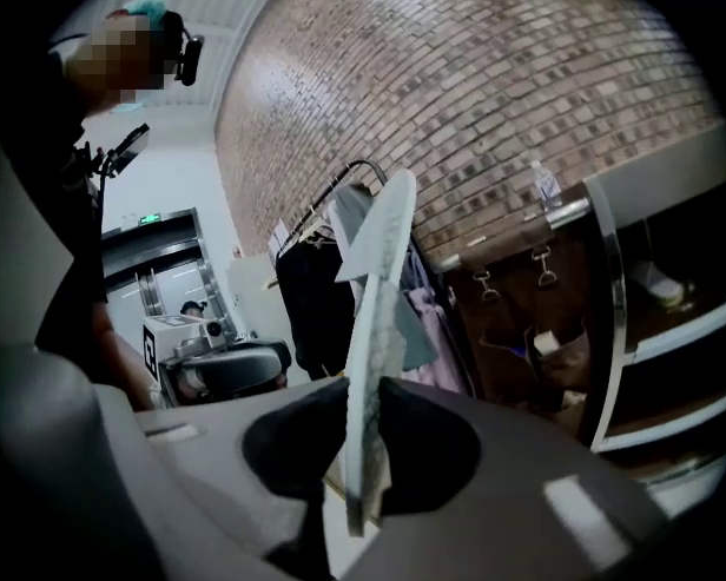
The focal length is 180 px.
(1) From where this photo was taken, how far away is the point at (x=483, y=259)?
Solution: Approximately 0.260 meters.
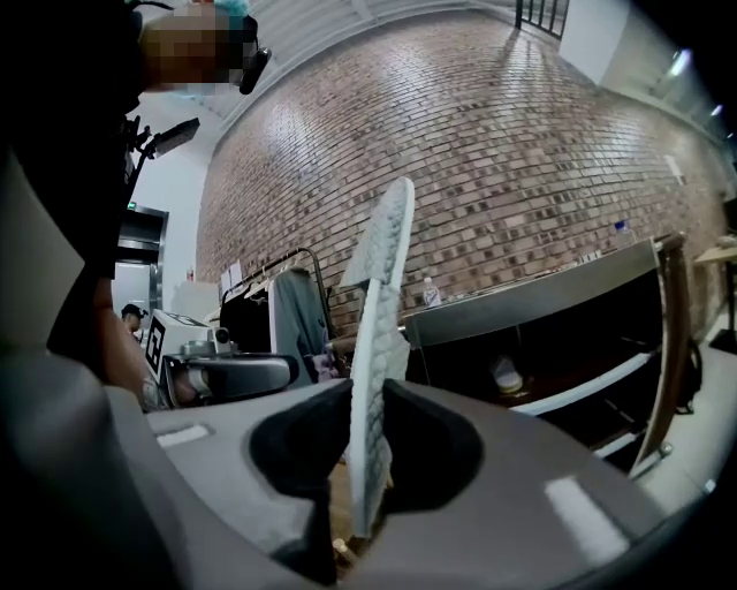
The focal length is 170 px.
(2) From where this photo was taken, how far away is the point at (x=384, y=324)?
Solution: Approximately 0.104 meters.
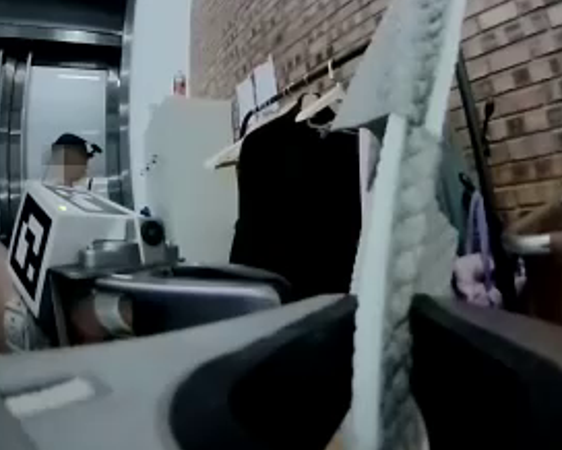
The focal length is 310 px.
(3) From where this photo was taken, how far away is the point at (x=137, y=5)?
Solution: Approximately 2.492 meters.
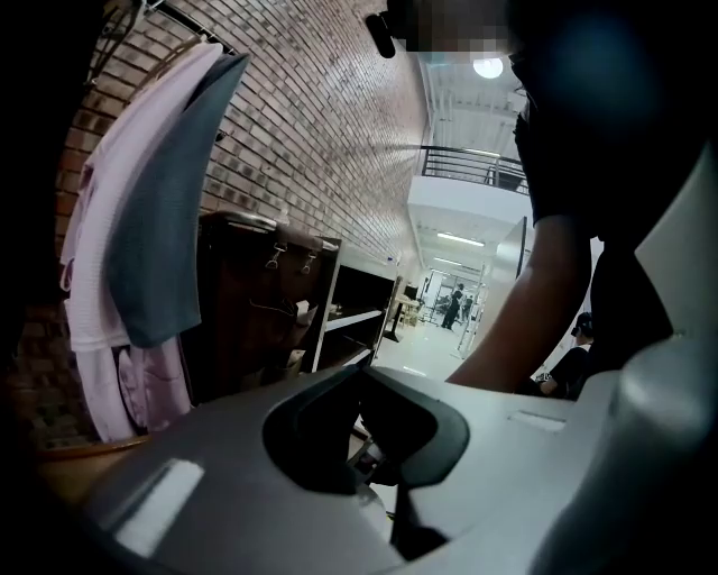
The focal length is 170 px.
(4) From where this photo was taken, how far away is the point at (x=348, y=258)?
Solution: Approximately 0.575 meters.
